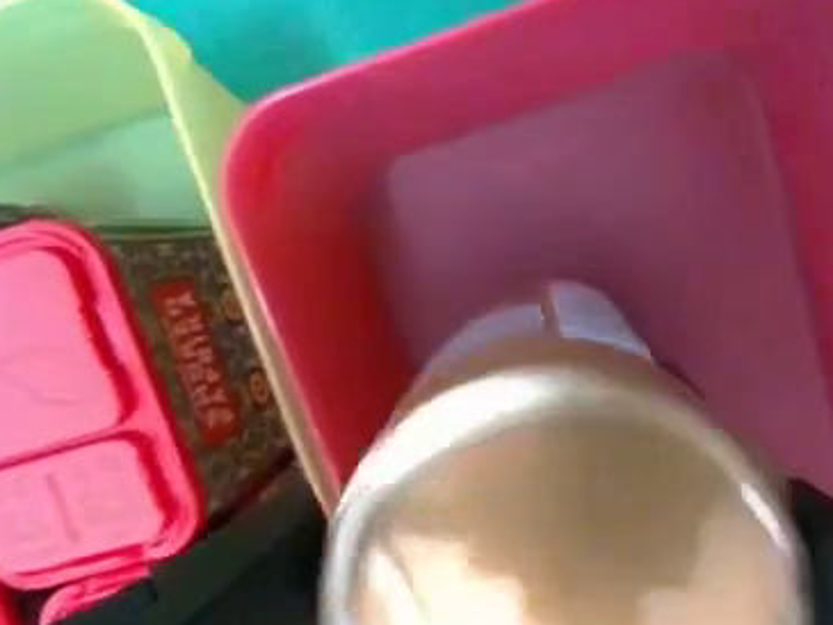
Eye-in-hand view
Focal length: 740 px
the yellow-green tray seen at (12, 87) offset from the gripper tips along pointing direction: 72 mm
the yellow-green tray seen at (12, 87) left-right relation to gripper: Left
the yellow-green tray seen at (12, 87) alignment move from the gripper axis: Left by 109 mm, up by 63 mm
